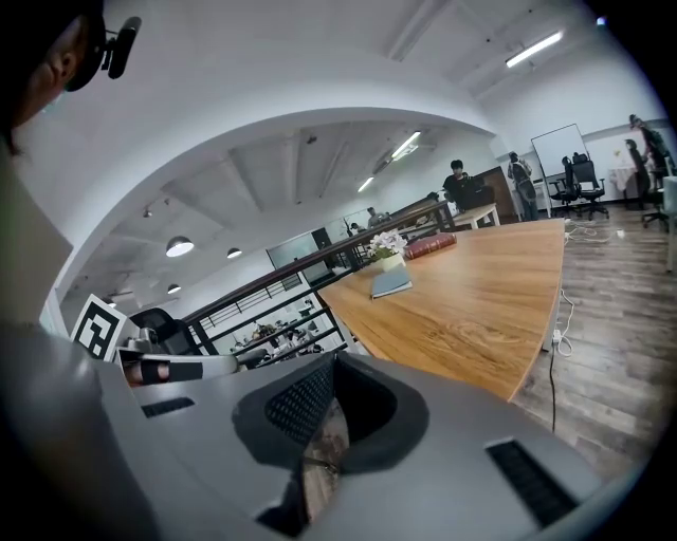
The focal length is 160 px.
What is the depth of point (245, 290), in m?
0.972
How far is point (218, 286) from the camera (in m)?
4.832
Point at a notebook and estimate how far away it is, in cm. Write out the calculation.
Position in the image: (396, 280)
Opposite edges: (372, 287), (409, 275)
Size in the image = √((409 - 372)² + (287 - 275)²) = 39 px
Physical size ≈ 14.2 cm
Depth = focal length × physical size / size in the image = 160 × 14.2 / 39 = 58.3 cm
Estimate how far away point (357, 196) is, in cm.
604.4
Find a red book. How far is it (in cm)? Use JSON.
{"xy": [428, 245], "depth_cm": 75.2}
